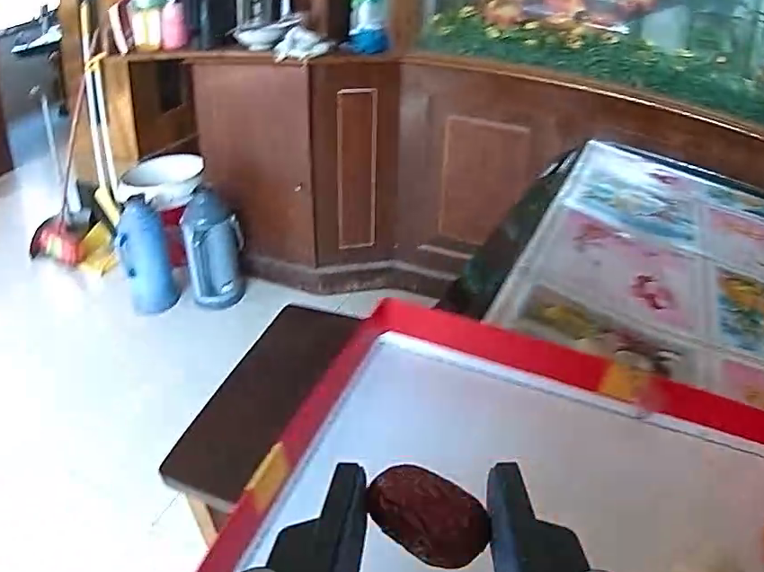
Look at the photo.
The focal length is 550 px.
### Say someone nudges the red-rimmed white tray at (618, 443) straight away from the middle of the picture. Would it slide left or right?
right

### Panning which way, left or right, would be a mistake if you want the red-rimmed white tray at (618, 443) centred in the shot?
left

